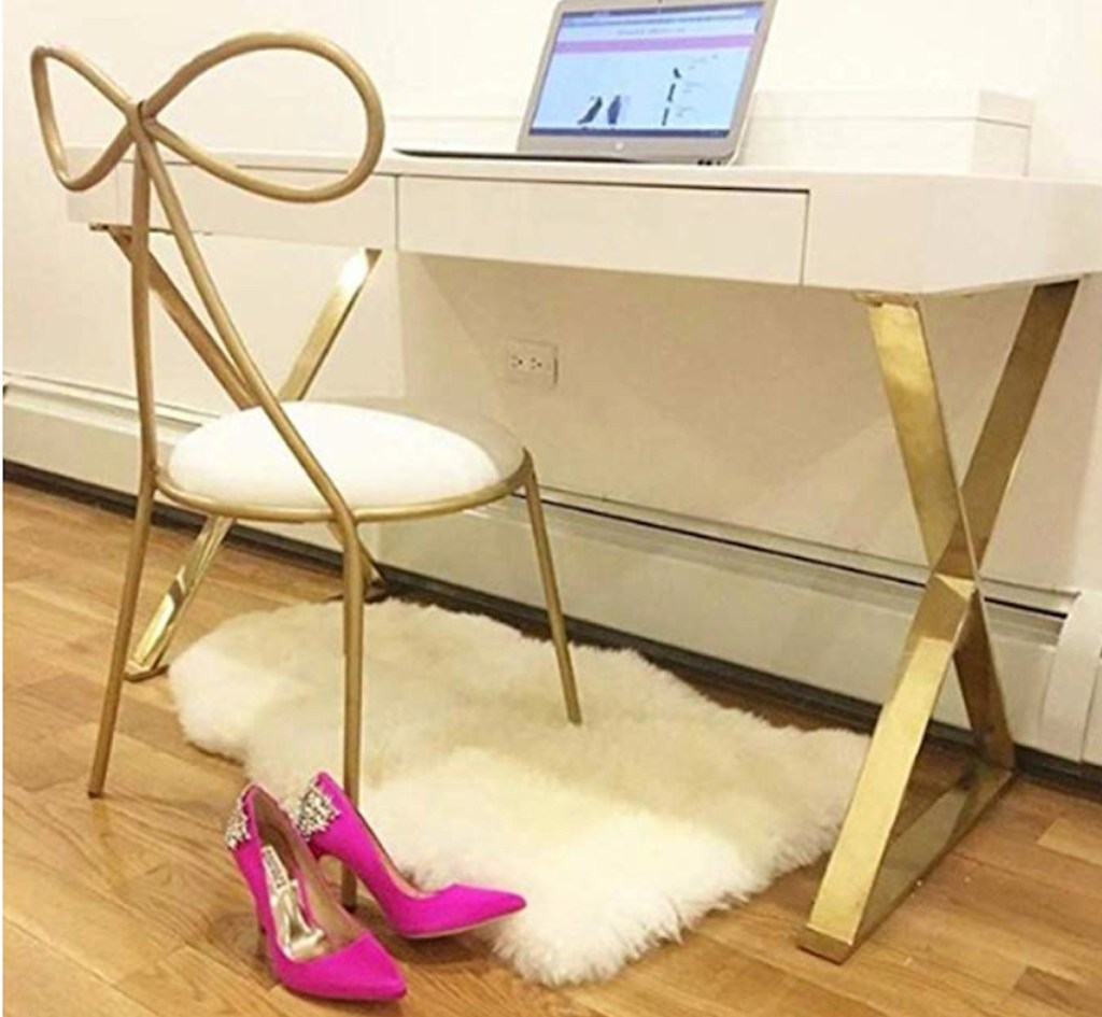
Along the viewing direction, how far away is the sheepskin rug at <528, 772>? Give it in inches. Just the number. 100.6
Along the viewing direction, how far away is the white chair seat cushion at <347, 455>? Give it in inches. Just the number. 92.8
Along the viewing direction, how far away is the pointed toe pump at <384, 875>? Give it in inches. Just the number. 88.4
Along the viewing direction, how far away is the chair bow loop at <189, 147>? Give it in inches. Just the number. 87.8
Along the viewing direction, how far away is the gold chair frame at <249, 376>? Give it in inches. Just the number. 88.8
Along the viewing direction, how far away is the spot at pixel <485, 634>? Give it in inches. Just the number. 120.6
